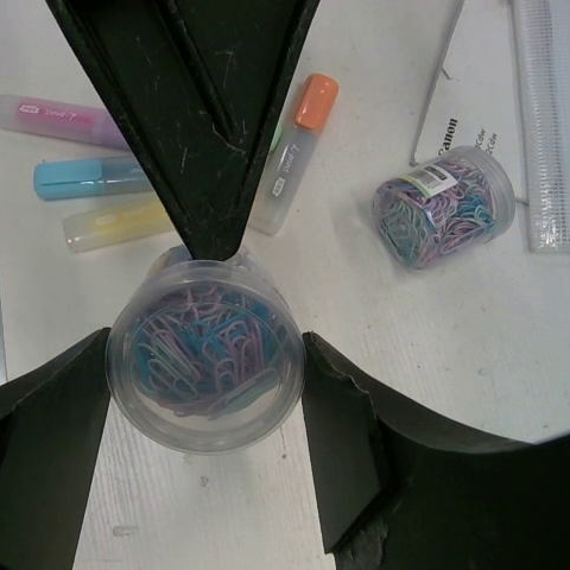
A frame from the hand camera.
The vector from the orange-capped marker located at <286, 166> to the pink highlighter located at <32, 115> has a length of 17 centimetres.
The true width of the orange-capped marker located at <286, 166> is 2 centimetres.
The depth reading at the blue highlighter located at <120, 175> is 30 centimetres.
